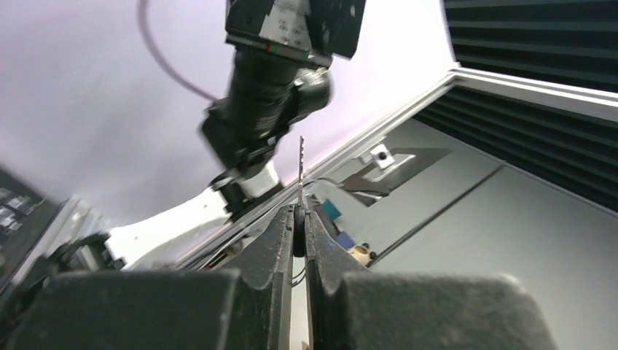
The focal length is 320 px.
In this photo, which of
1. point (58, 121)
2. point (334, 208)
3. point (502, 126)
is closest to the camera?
point (58, 121)

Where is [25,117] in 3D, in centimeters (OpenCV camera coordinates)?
(-51.8, -11.2, 57.9)

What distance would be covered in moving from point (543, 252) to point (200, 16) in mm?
2742

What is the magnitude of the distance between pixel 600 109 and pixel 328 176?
52.3 cm

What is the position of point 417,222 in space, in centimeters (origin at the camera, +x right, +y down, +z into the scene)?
(109.4, 42.7, 300.2)

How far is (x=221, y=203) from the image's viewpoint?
55.7 cm

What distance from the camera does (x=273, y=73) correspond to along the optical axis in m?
0.258

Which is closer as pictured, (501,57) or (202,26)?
(202,26)

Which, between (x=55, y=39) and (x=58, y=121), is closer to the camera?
(x=55, y=39)

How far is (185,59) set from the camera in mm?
621

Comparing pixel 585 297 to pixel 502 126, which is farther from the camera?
pixel 502 126

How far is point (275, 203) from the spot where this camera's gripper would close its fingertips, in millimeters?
654

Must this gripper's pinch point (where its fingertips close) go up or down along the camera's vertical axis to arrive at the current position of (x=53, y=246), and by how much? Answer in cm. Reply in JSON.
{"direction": "down", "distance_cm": 10.5}

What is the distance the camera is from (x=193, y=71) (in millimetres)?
635

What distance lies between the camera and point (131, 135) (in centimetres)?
65.2

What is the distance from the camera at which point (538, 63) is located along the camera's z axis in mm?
2157

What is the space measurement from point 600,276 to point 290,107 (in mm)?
2698

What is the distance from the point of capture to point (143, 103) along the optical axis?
0.633 m

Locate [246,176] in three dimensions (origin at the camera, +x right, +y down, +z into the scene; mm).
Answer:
(-66, -1, 370)

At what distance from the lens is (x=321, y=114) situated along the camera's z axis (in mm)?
758

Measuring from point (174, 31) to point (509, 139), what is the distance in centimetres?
305.2

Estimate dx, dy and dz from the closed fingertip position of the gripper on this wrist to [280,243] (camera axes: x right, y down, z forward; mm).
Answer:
(-5, 3, -51)

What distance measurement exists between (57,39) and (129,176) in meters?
0.285

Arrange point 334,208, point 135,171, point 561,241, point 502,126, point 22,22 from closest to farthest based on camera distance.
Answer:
1. point 22,22
2. point 135,171
3. point 561,241
4. point 502,126
5. point 334,208

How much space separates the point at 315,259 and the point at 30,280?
0.579m

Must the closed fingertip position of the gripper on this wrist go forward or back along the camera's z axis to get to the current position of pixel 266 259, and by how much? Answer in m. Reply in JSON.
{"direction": "back", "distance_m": 0.064}

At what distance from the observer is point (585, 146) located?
7.079 ft
